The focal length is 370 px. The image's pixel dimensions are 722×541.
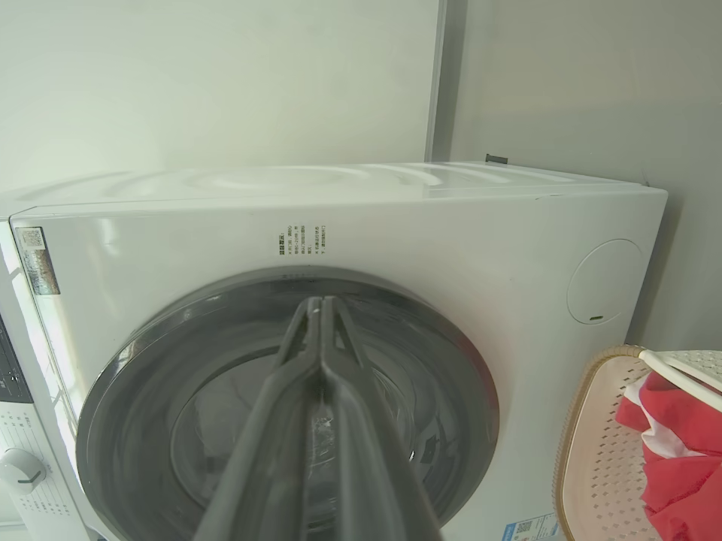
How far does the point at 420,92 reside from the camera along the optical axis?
39.03 inches

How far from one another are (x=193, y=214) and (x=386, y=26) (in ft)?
2.611

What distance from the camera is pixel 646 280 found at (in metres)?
0.511

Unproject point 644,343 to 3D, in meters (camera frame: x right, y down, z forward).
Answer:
(0.383, 0.098, 0.511)

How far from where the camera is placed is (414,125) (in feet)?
3.351

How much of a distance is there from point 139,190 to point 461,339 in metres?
0.427

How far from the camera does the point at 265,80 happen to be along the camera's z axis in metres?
0.901

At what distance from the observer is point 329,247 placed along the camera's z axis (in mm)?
384

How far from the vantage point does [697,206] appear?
1.475ft

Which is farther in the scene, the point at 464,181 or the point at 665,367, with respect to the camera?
the point at 464,181

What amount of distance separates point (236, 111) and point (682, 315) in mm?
938

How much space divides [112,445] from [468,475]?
432 millimetres

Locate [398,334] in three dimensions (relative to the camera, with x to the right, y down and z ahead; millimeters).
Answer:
(39, 69, 397)

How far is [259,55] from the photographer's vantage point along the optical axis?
0.881 metres

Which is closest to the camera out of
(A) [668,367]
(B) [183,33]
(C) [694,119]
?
(A) [668,367]

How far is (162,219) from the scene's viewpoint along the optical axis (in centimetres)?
34.6

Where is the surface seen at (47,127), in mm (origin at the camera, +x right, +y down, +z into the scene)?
(-738, -341, 837)

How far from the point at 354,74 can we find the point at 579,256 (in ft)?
2.386

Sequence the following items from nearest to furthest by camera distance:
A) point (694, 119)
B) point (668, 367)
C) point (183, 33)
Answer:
point (668, 367) → point (694, 119) → point (183, 33)

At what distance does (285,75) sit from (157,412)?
812 millimetres

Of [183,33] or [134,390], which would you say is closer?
[134,390]

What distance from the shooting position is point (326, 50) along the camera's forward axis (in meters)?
0.905

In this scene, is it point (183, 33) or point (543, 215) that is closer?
point (543, 215)
